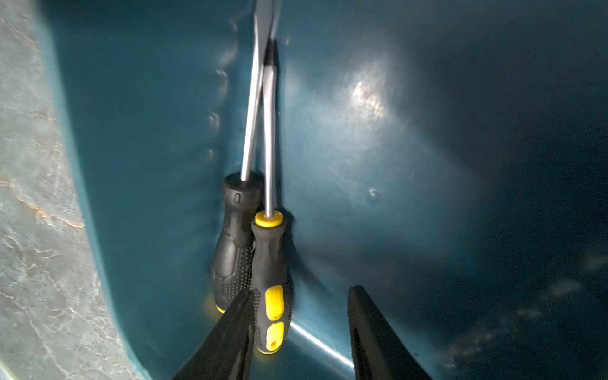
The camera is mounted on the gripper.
Operator: The storage box at column 147, row 131, left or right of the fingertips, and how much (centimeters)?
Robot: For the storage box at column 147, row 131: 5.7 cm to the left.
Operator: The screwdriver at column 270, row 263, left or right of the fingertips, and how much (centimeters)?
Robot: Best guess: 2.0 cm to the left.
Operator: Quick check: fingertips to the storage box at column 147, row 131, along the approach axis, how far (centimeters)?
Robot: Roughly 1.0 cm ahead of the tips.
